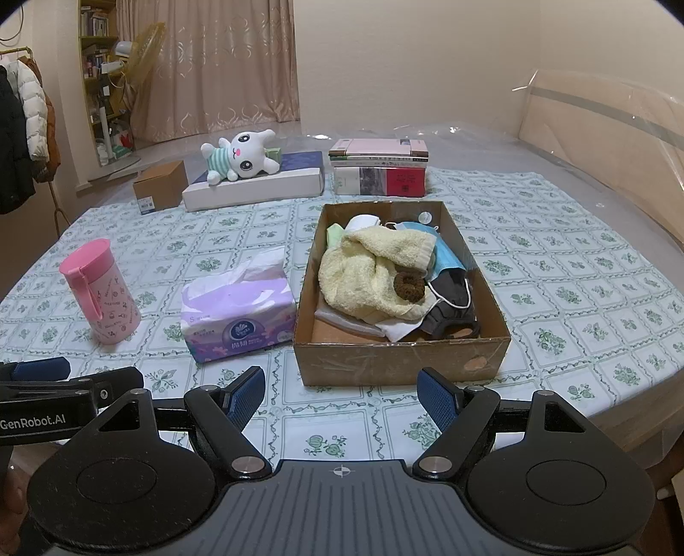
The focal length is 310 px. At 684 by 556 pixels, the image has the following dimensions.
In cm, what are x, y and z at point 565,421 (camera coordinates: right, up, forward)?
(6.1, -3.4, 6.7)

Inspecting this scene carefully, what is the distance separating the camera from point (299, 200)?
71.4cm

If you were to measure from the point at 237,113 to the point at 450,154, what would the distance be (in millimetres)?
1620

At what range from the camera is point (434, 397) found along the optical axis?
0.361 ft

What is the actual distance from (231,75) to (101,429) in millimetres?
2388

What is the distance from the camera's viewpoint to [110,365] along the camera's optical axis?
1.138 feet

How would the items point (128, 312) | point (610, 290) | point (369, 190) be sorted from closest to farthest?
point (128, 312) < point (610, 290) < point (369, 190)

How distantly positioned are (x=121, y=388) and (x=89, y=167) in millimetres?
2176

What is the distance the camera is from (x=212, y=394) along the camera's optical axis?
89 millimetres

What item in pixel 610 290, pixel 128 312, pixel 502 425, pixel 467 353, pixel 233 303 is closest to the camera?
pixel 502 425

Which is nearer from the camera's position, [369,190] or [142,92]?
[369,190]

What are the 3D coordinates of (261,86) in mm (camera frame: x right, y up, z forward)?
(-548, 1448, 1822)

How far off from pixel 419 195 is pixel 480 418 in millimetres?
708

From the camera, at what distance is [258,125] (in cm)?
189.6

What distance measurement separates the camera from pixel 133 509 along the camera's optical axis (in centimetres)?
3.7

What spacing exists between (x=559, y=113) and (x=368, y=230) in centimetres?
143.4

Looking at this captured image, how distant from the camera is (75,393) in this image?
0.102 meters

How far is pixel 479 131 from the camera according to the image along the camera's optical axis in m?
1.379

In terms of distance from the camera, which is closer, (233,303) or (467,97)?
(233,303)

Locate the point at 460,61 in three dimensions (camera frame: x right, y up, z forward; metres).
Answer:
(0.589, 1.160, 1.194)

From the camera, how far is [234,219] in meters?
0.667

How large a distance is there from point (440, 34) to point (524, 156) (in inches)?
28.88

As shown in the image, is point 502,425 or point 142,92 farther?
point 142,92
